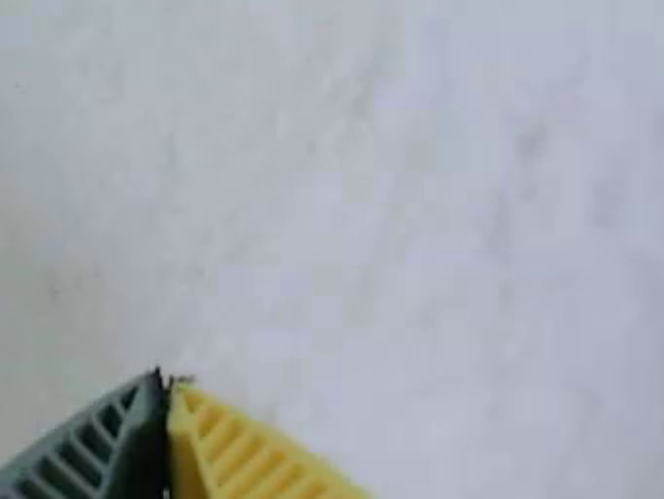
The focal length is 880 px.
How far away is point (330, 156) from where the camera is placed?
8.34 inches

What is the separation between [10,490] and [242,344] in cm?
10.0

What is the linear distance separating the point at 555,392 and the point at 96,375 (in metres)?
0.100

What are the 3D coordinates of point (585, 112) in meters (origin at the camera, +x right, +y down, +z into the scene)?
(0.061, -0.033, 0.222)

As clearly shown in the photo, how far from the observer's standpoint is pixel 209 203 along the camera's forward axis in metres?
0.205

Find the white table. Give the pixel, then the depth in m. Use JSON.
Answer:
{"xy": [413, 59], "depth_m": 0.223}

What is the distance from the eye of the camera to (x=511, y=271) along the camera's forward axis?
0.679ft

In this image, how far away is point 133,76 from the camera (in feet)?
0.703

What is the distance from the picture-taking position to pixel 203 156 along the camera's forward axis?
209 mm

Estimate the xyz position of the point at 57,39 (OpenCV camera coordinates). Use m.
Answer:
(-0.069, -0.053, 0.216)

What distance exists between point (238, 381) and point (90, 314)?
0.121ft

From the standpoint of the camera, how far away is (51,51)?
0.704 ft

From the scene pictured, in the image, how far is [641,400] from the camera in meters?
0.200

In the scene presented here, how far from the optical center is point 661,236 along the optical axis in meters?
0.213
